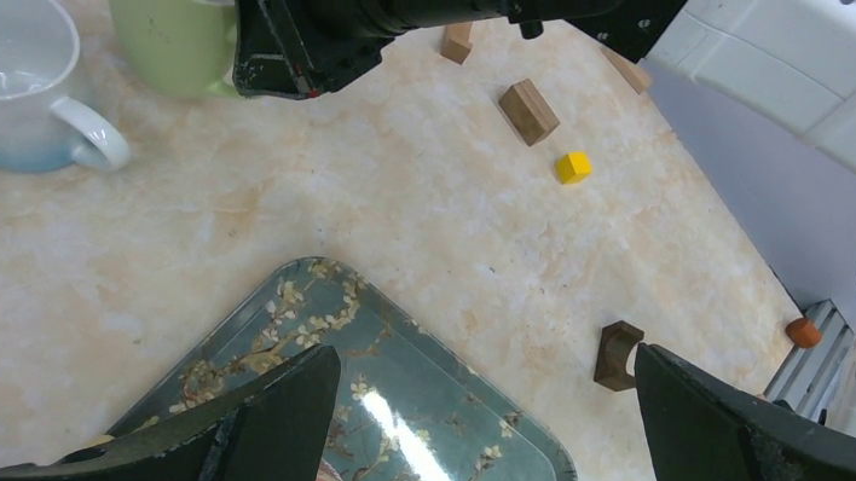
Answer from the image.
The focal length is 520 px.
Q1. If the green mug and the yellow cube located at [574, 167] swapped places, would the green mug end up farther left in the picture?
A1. no

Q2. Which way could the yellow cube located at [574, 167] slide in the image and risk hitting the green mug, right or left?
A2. left

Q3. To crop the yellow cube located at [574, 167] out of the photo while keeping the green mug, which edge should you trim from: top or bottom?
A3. bottom

